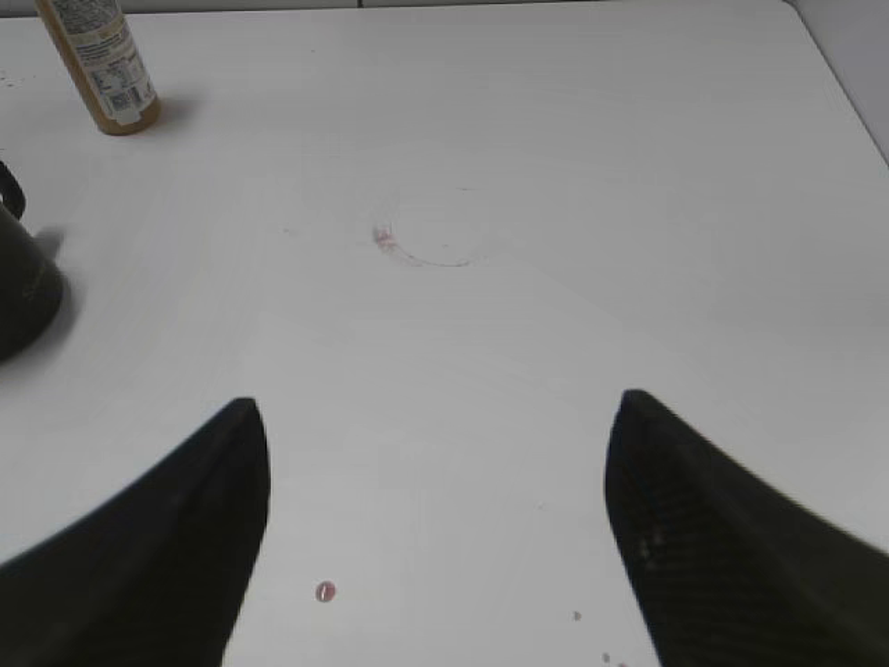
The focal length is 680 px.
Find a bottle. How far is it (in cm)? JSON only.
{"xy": [90, 35], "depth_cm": 46.5}
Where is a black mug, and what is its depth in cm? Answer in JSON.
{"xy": [32, 285], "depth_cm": 38.8}
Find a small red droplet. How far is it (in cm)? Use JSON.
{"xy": [325, 591], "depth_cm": 31.3}
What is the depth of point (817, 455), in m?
0.345
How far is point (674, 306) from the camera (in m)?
0.406
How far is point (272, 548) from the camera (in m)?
0.325
